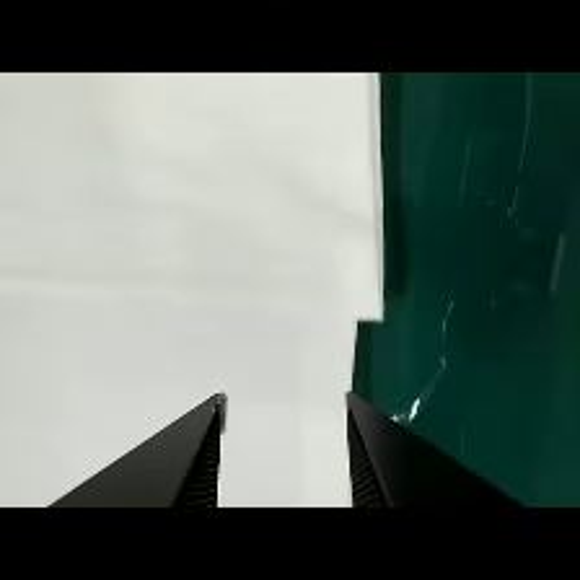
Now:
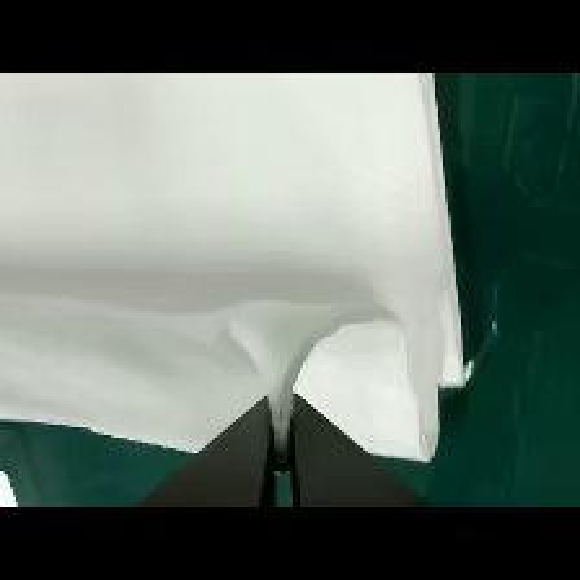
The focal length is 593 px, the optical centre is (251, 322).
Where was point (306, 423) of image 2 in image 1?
on the gripper
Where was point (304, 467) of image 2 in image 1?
on the gripper
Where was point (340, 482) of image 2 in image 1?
on the gripper
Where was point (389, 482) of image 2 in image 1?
on the gripper
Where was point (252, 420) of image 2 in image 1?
on the gripper
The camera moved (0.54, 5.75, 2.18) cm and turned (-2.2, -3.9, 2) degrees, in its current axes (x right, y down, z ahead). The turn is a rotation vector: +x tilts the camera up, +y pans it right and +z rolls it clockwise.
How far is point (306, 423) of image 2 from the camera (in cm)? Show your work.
Same point in image 1: it moves with the camera, so can't triangulate
Depth: about 14.5 cm
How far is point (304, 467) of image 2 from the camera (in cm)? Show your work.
Same point in image 1: it moves with the camera, so can't triangulate
Depth: about 12.4 cm
